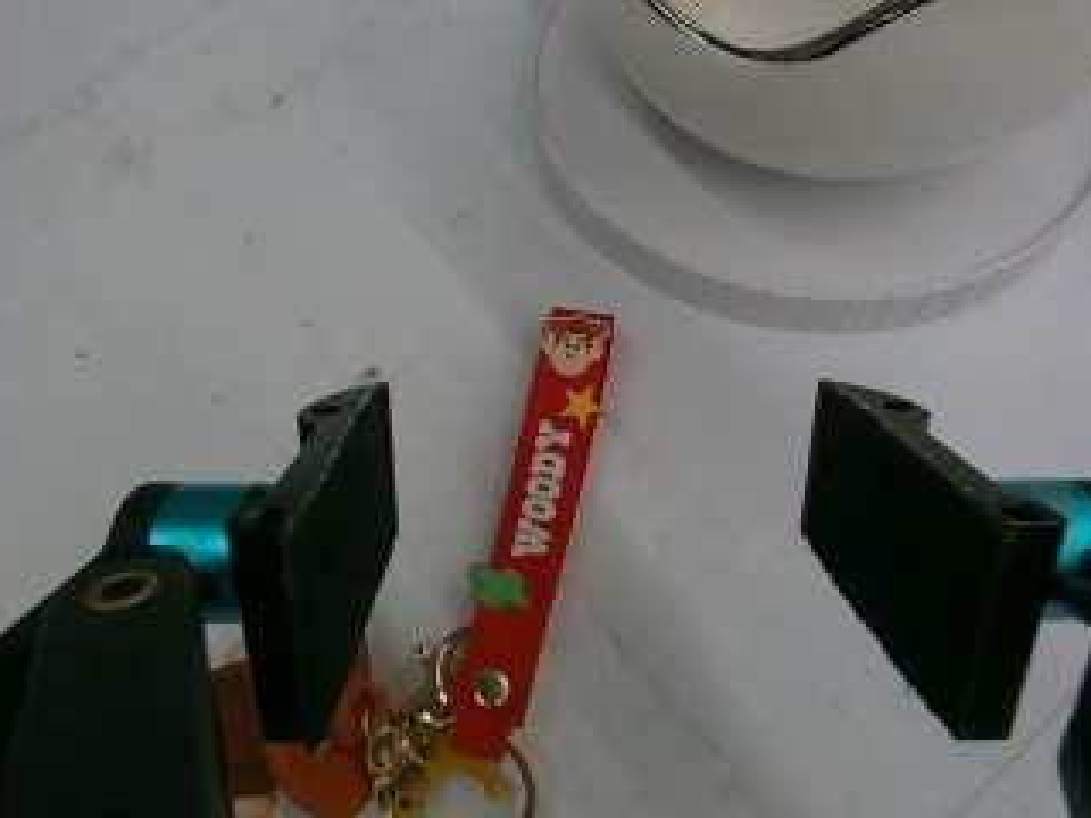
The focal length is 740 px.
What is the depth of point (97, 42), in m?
0.274
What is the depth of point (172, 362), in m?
0.210
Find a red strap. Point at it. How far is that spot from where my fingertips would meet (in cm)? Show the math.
Where the fingertips would meet: pixel (583, 451), depth ≈ 11.2 cm
Red strap: pixel (516, 584), depth ≈ 16.7 cm
Forward = object depth - fingertip depth = 16.7 - 11.2 = 5.5 cm
Right of the fingertips ≈ -1.1 cm
Down from the fingertips ≈ 3.3 cm
Distance = sqrt(forward^2 + right^2 + down^2) = sqrt(5.5^2 + (-1.1)^2 + 3.3^2) = 6.5 cm
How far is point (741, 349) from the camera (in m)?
0.196
